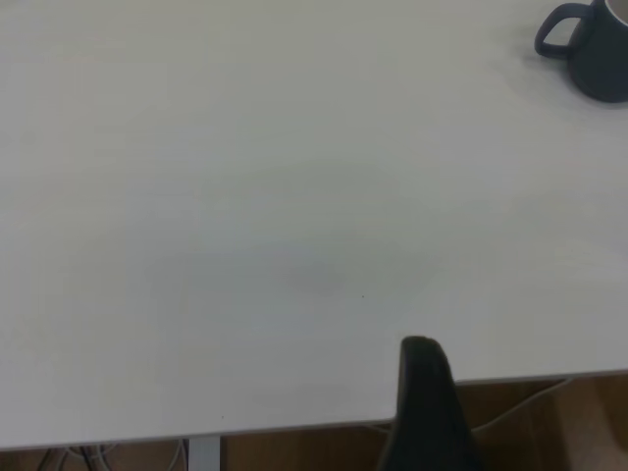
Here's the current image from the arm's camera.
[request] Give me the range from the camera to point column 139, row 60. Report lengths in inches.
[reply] Looking through the camera, point column 139, row 60 is about 23 inches away.
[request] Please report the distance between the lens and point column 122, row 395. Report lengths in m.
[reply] The range from the camera to point column 122, row 395 is 0.46 meters.
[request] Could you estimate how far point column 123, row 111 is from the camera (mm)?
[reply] The estimated depth of point column 123, row 111 from the camera is 561 millimeters.
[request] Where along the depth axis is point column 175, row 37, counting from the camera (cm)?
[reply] The depth of point column 175, row 37 is 60 centimeters.
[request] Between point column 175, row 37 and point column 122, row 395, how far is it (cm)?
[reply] Going straight from point column 122, row 395 to point column 175, row 37 covers 35 centimeters.
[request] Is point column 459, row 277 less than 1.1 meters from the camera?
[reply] Yes.
